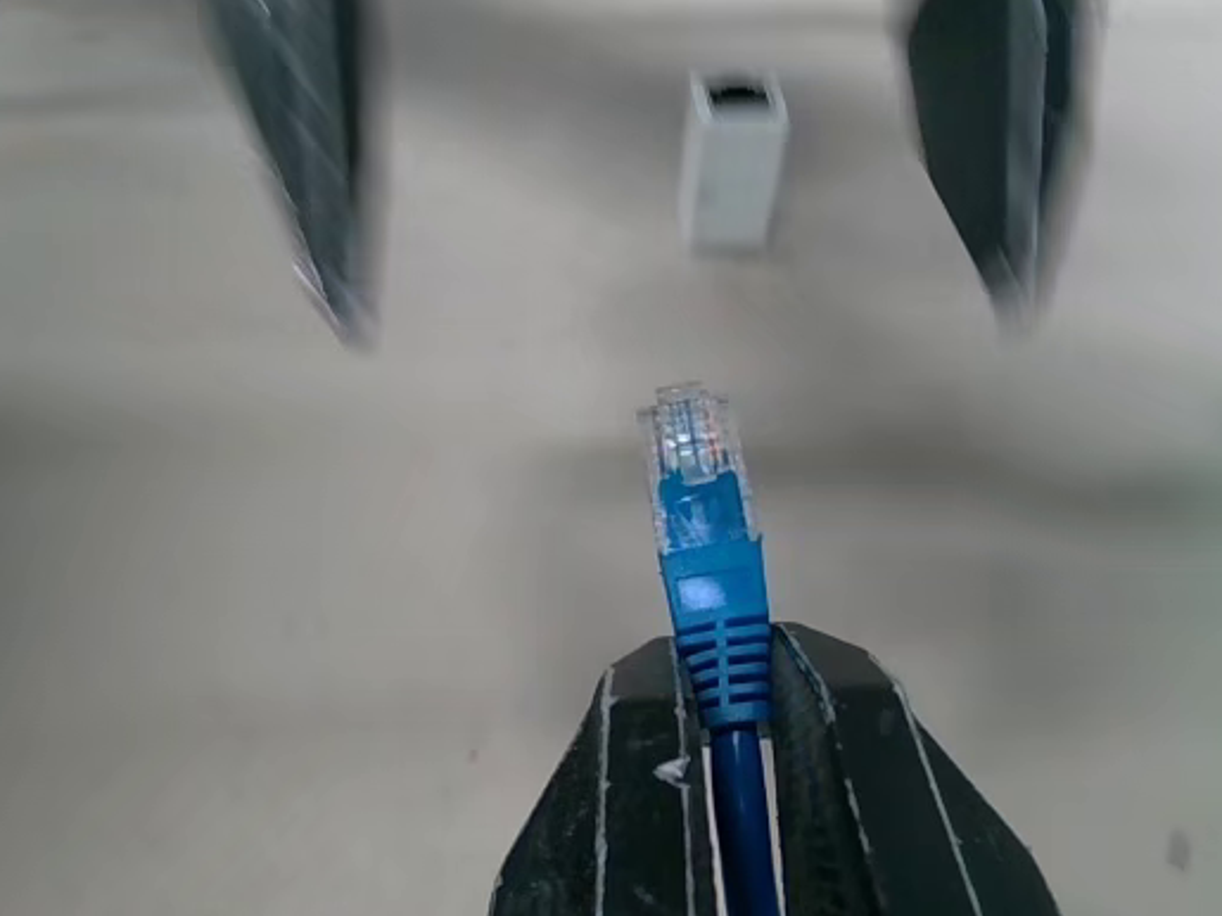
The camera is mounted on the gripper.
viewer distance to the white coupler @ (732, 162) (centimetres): 19
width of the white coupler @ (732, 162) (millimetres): 20
